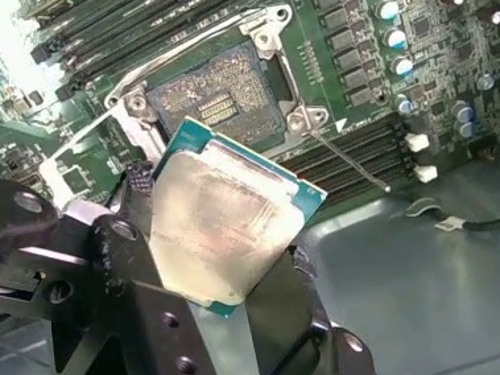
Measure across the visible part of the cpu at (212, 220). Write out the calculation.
True size ≈ 4.1 cm
Edge pixels: (153, 188), (279, 257)
Size in pixels = √((279 − 153)² + (257 − 188)²) = 144 px
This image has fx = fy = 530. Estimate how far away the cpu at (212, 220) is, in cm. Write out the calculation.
Distance from the camera = focal length × true size ÷ size in pixels = 530 × 4.1 ÷ 144 = 15.1 cm
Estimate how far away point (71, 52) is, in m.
0.256
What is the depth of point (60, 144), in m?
0.290
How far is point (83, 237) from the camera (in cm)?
11.5
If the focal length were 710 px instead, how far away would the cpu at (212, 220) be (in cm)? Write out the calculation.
Distance from the camera = focal length × true size ÷ size in pixels = 710 × 4.1 ÷ 144 = 20.2 cm
